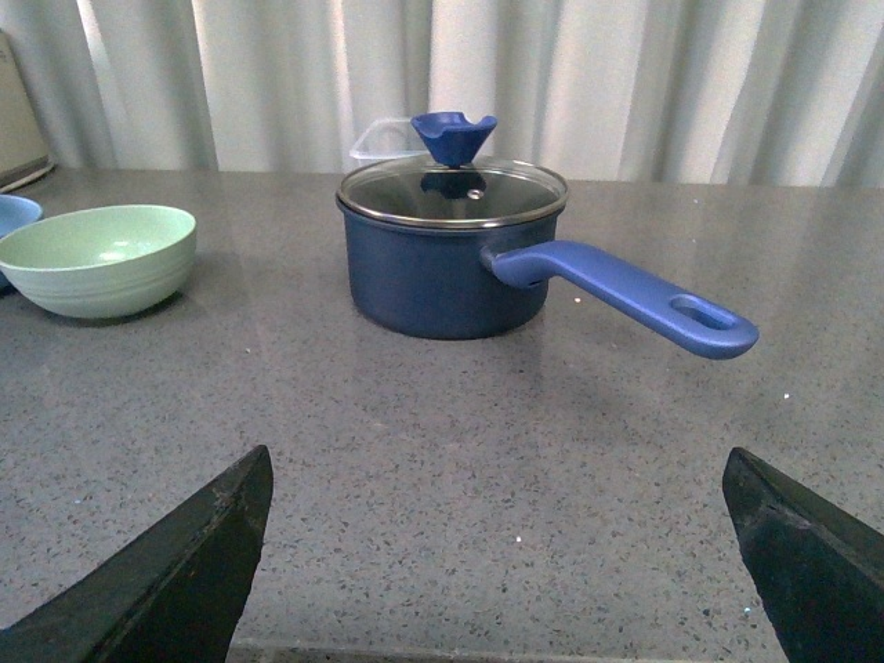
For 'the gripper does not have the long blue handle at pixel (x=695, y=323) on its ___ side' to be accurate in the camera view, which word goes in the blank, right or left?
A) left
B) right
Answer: A
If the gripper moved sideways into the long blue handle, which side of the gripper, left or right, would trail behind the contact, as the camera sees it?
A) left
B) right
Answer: A
